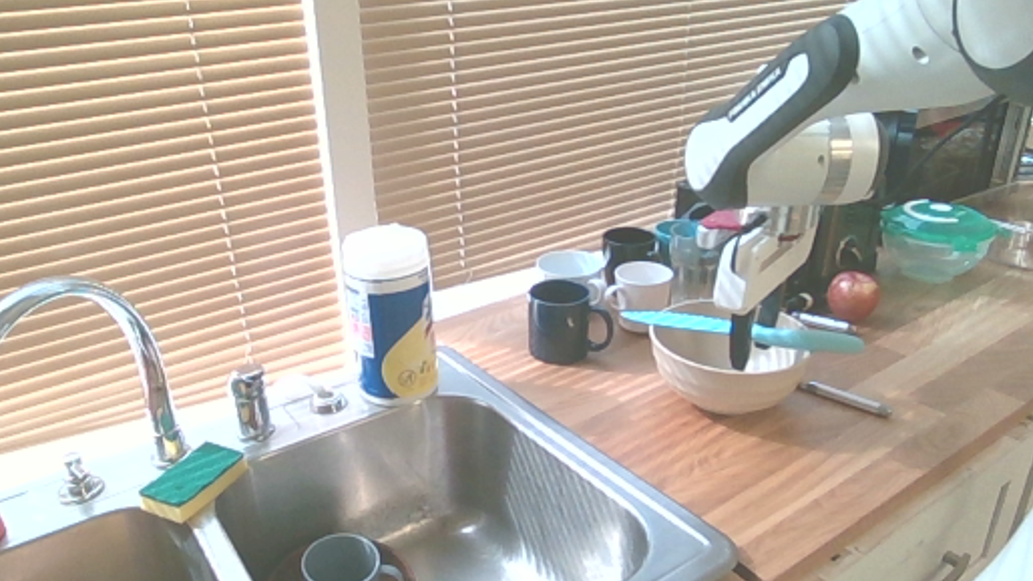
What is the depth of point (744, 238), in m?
0.832
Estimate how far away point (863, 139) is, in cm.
72.1
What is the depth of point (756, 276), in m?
0.846
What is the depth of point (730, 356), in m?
0.928
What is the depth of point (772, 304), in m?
0.958
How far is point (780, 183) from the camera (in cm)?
73.2
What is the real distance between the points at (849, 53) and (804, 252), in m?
0.430
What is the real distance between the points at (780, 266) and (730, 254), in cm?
11.1
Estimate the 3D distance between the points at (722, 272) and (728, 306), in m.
0.037
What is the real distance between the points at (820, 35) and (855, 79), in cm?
4.3
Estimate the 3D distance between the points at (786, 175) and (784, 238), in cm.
15.8
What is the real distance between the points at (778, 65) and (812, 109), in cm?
4.9
